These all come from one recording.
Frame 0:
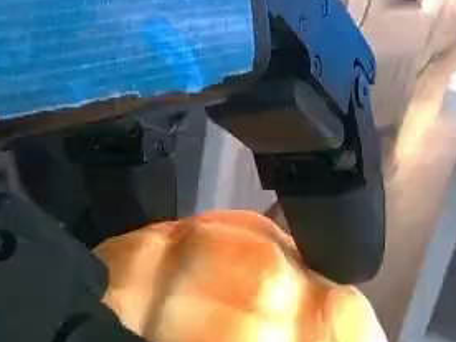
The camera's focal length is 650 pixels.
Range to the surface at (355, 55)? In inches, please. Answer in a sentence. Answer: Along the camera's viewing axis, the surface at (355, 55) is 5.6 inches out.
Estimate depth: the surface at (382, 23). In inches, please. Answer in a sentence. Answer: From the viewpoint of this photo, the surface at (382, 23) is 116.3 inches away.
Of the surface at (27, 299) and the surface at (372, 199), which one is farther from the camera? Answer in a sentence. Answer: Comparing how far the surface at (372, 199) and the surface at (27, 299) are from the camera, the farther is the surface at (372, 199).
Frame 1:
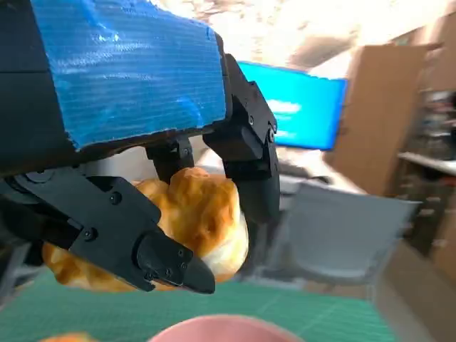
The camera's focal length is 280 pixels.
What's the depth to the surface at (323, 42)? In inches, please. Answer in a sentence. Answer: The z-distance from the camera to the surface at (323, 42) is 185.7 inches.
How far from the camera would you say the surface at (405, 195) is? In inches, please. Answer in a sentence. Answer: From the look of it, the surface at (405, 195) is 114.0 inches from the camera.
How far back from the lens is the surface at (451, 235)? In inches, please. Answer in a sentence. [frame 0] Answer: Relative to the camera, the surface at (451, 235) sits at a depth of 56.5 inches.
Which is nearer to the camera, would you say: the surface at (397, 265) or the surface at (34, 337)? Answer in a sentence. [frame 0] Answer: Comparing the surface at (397, 265) with the surface at (34, 337), the nearer to the camera is the surface at (34, 337).
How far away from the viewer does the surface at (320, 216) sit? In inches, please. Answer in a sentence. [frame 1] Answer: The surface at (320, 216) appears at a camera distance of 39.8 inches.
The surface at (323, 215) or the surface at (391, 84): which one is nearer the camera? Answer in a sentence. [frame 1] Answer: Between the surface at (323, 215) and the surface at (391, 84), the one more in the foreground is the surface at (323, 215).
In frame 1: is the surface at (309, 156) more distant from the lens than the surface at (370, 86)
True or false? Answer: False.
